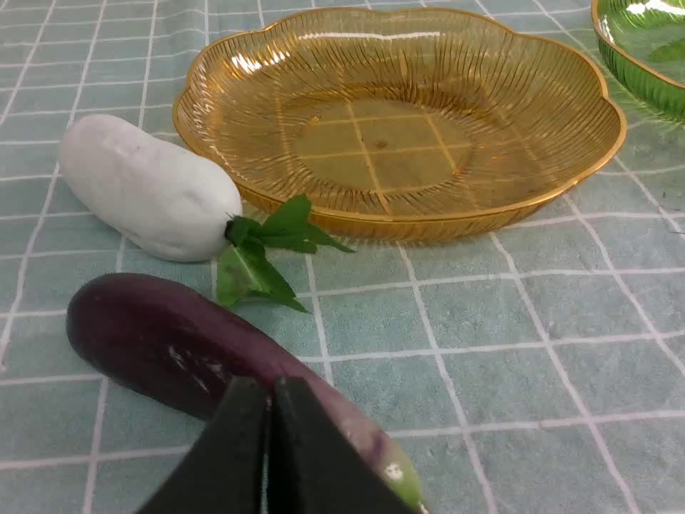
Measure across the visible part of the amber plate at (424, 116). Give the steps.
Physical size ~ 23.7 cm
Edge pixels: (174, 122), (626, 126)
Size in the image = sqrt((626 - 174)**2 + (126 - 122)**2) = 452 px
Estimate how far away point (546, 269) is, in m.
0.310
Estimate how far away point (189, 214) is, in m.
0.288
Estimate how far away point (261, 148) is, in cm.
39.9
